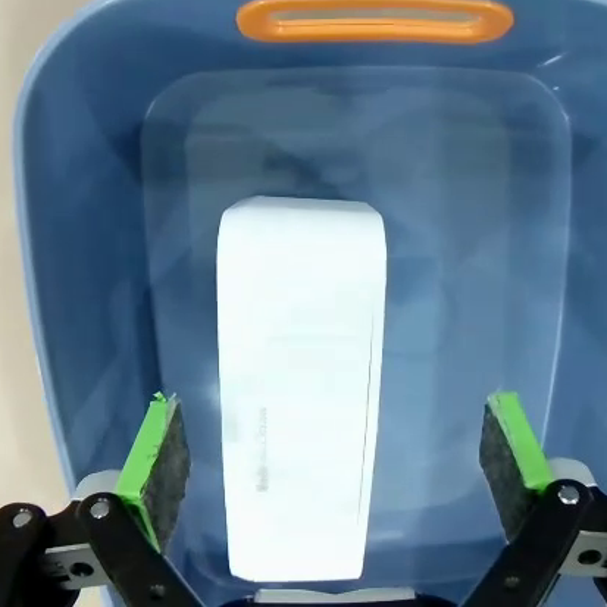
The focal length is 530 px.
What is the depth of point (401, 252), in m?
0.231
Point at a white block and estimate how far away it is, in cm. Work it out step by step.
Location: (302, 387)
Endpoints: (219, 390), (379, 390)
Size in pixels = 379 - 219 = 160 px
Actual size: about 4.9 cm
Depth = focal length * actual size / size in pixels = 530 * 4.9 / 160 = 16.2 cm
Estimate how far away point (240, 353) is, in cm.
15.3
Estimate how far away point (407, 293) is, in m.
0.235
